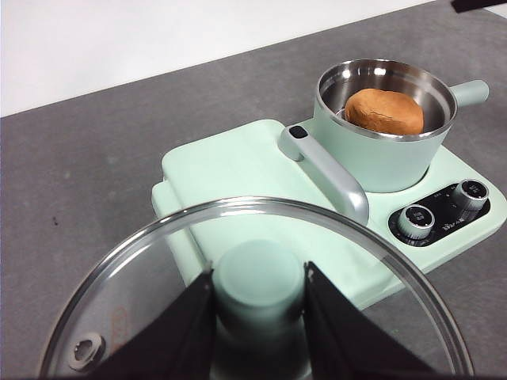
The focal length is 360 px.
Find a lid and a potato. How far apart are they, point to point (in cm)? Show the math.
Lid: at (150, 308), depth ≈ 16.8 cm
Potato: at (383, 112), depth ≈ 40.6 cm
Offset in the image plane ≈ 23.8 cm
Depth offset = 40.6 - 16.8 = 23.8 cm
Straight-line distance = √(offset in the image plane² + depth offset²) = √(23.8² + 23.8²) = 33.7 cm
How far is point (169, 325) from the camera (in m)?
0.084
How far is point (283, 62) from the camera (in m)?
0.738
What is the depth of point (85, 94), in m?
0.660
